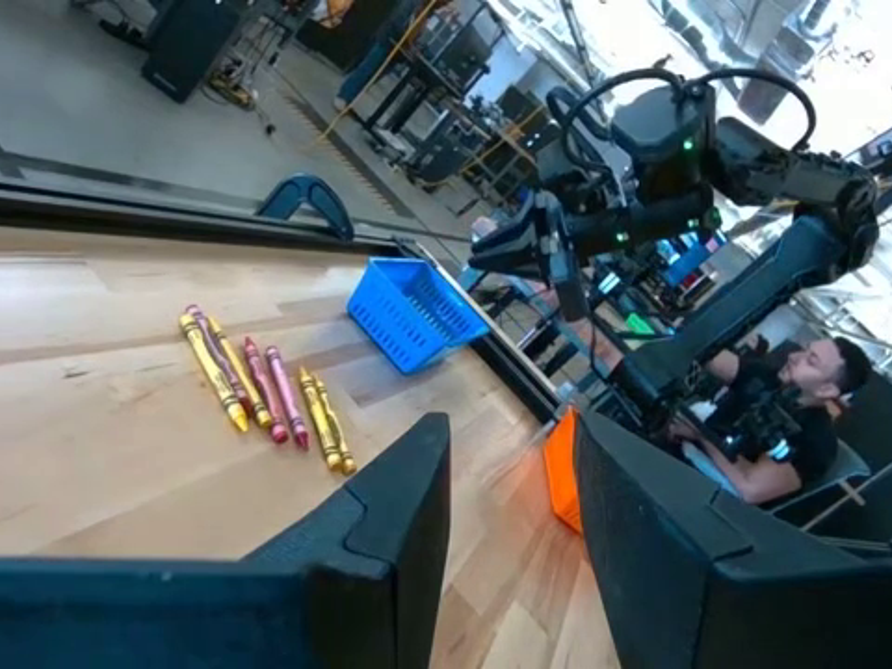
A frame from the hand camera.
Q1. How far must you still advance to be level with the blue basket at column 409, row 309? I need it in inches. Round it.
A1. About 17 inches.

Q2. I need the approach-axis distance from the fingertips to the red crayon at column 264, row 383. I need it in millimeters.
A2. 260 millimeters ahead.

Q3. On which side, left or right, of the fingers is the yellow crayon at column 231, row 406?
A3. Hmm, left.

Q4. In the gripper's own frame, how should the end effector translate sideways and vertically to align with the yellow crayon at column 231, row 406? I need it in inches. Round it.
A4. The gripper should go 6 inches to the left and 4 inches down.

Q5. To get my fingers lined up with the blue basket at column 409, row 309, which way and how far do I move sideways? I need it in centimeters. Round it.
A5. 6 centimeters to the left, more or less.

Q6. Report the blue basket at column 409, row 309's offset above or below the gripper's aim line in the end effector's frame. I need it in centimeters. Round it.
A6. The gripper's vertical error to the blue basket at column 409, row 309, expressed in its own frame, is 11 centimeters down.

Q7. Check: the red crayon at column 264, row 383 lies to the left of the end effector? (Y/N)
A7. Y

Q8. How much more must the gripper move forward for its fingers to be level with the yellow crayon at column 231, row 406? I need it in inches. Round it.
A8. Roughly 9 inches.

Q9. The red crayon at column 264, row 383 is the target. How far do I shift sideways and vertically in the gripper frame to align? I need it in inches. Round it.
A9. Aligning the claw with the red crayon at column 264, row 383 in the gripper's own frame takes 6 inches to the left and 4 inches down.

